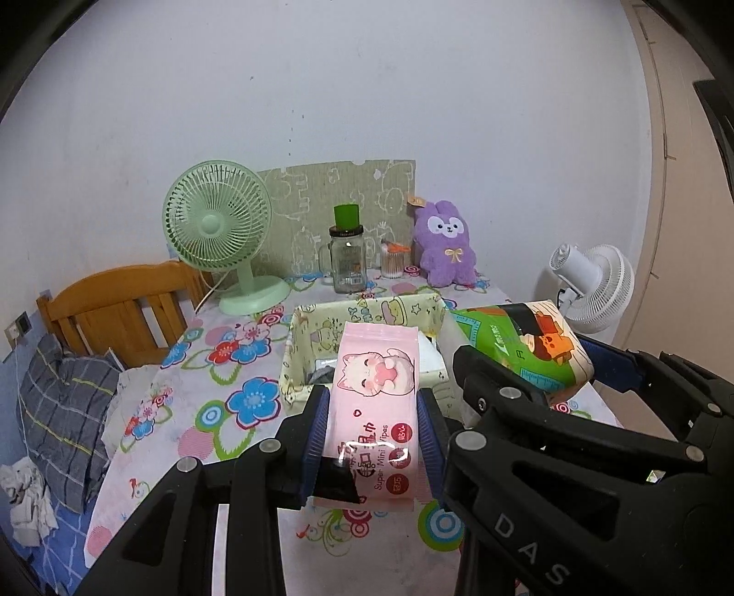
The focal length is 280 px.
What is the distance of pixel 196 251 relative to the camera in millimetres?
438

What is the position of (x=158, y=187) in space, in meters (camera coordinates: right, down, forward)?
(-0.563, -0.354, 0.530)

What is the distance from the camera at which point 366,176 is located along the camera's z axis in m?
0.62

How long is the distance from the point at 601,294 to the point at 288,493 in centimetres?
86.3

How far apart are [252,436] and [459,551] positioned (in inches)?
10.34

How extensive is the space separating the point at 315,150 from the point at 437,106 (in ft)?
1.06

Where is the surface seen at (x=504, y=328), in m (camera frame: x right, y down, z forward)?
(0.062, 0.003, 0.120)

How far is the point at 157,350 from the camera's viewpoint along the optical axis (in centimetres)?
75.0

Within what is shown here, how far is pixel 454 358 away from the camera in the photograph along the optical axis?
116 mm

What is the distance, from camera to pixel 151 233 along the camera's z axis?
586mm

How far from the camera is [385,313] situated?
1.238ft

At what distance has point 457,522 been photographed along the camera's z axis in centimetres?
20.6

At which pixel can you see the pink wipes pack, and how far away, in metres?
(374, 413), 0.113 metres

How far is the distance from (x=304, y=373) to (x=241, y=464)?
263 millimetres

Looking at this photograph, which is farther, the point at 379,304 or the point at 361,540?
the point at 379,304

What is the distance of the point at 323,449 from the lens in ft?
0.31

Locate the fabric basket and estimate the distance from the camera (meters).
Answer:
(294, 349), 0.303 meters

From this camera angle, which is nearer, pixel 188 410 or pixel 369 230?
pixel 188 410

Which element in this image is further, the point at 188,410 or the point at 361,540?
the point at 188,410
